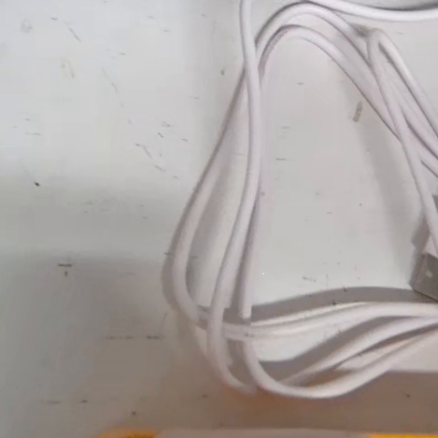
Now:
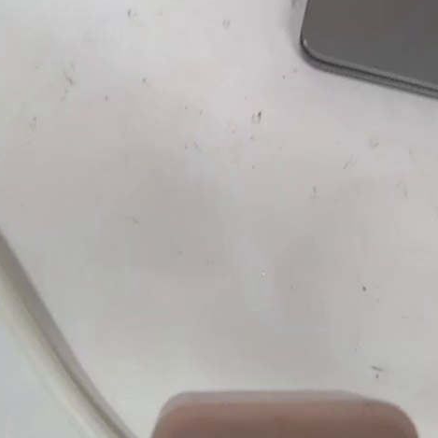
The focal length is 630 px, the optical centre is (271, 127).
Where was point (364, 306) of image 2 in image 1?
[39, 202]
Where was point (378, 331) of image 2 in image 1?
[60, 224]
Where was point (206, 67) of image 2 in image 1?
out of view
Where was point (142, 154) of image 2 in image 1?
out of view
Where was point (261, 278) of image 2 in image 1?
out of view
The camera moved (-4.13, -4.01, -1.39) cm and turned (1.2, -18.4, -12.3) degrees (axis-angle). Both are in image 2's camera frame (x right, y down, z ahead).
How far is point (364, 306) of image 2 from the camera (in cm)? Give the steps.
Same point in image 1: (39, 202)
Lens distortion: small, but non-square pixels can throw off triangulation
Estimated depth ~ 21.1 cm
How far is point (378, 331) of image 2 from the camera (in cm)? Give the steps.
Same point in image 1: (60, 224)
Lens distortion: small, but non-square pixels can throw off triangulation
Estimated depth ~ 20.9 cm
